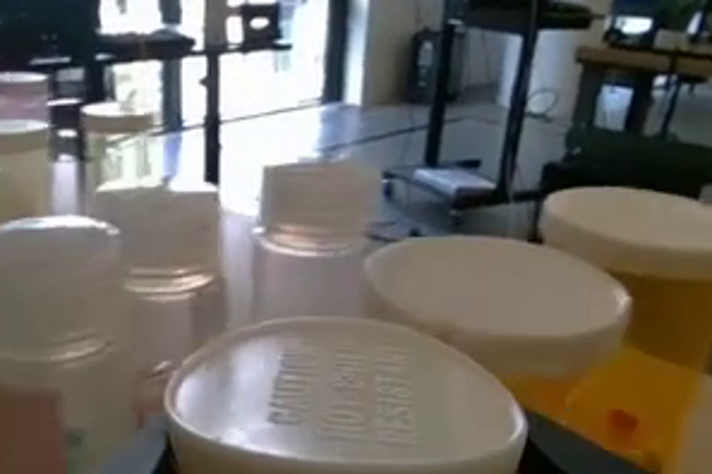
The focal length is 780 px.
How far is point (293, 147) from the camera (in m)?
4.123
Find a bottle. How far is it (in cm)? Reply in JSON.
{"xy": [44, 331], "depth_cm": 15.2}
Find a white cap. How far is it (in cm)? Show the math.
Pixel: (346, 427)
Endpoints: (171, 423), (523, 423)
Span in the image = 523 - 171 = 352 px
True span ≈ 4.2 cm
Depth = focal length × true span / span in the image = 780 × 4.2 / 352 = 9.3 cm
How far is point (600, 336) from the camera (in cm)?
12.7
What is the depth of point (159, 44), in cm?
266.0
